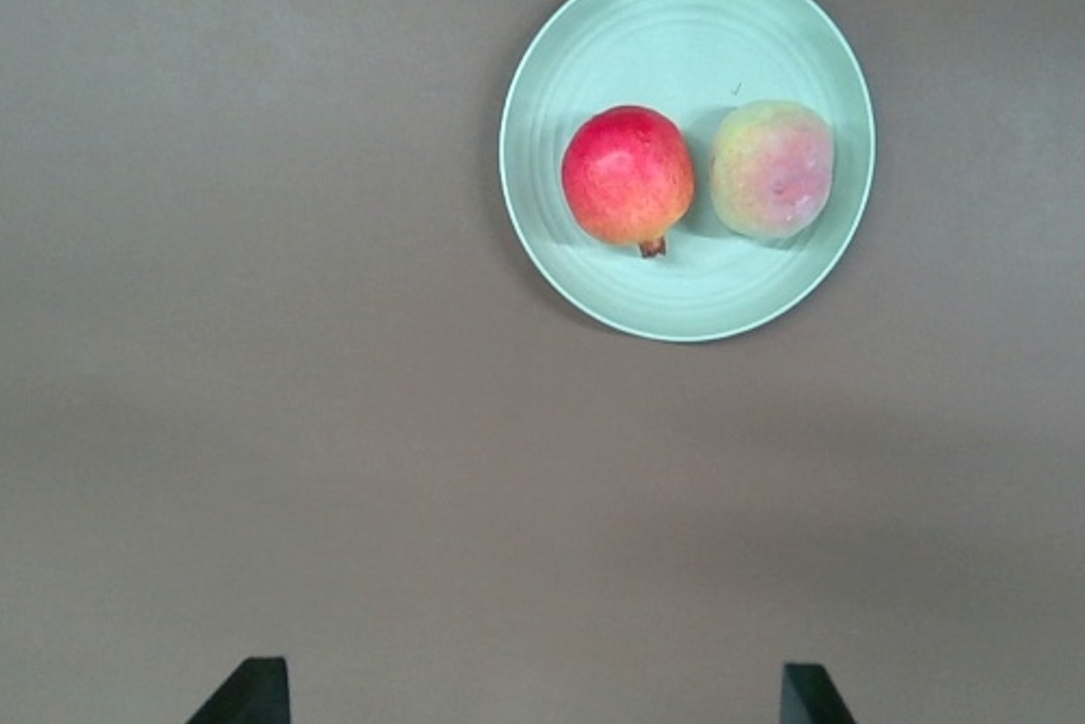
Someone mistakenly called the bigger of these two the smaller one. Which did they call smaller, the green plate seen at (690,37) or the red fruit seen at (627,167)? the green plate
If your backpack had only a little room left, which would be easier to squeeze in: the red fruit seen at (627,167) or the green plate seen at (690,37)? the red fruit
